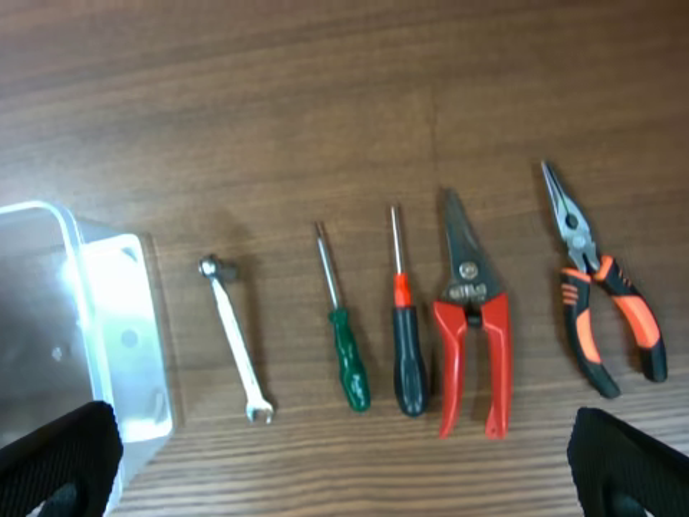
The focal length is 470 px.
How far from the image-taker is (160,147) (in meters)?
0.355

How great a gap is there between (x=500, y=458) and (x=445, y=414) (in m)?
0.052

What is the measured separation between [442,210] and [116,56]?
0.277m

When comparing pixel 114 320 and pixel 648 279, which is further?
pixel 114 320

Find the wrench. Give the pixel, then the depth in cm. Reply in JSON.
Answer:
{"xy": [237, 338], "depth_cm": 33.4}

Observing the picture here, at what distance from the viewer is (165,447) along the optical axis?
0.351 metres

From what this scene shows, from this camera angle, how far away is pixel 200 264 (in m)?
0.317

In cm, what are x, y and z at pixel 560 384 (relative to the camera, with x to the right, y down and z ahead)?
(15.1, 8.8, 32.5)

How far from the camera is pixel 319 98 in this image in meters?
0.344

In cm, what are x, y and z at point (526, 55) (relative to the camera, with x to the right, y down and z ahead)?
(13.0, -14.6, 33.1)

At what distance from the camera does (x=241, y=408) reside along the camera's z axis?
346 millimetres

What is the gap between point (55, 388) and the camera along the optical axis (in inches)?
14.14

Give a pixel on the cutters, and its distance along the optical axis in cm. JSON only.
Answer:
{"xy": [470, 319], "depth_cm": 32.1}

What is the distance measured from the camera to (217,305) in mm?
348

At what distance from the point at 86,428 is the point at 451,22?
0.347 metres

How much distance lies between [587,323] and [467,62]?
0.660 ft

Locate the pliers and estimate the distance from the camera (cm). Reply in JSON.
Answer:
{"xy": [580, 237], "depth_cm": 31.3}

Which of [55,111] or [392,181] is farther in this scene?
[55,111]

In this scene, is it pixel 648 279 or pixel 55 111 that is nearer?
pixel 648 279

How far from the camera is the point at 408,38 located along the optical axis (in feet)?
1.111
